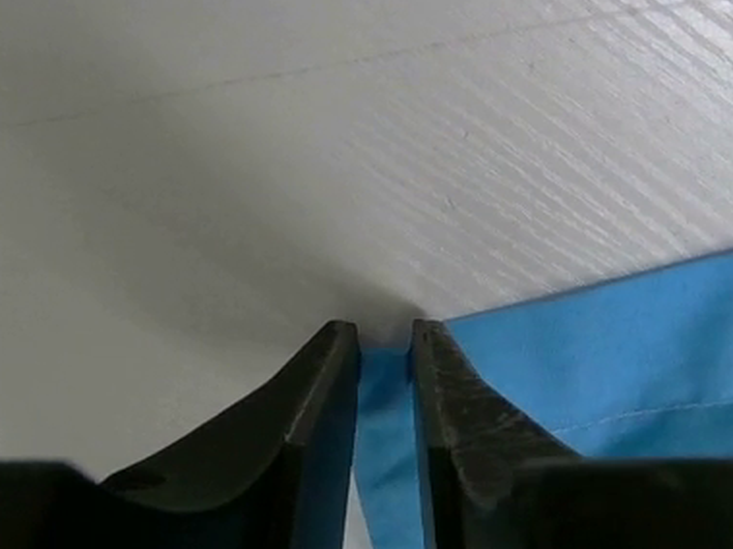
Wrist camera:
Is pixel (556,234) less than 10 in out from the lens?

yes

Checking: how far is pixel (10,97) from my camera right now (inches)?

5.4

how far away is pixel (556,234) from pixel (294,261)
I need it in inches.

2.0

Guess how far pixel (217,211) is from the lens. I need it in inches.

5.6

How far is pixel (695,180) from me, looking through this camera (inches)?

5.4

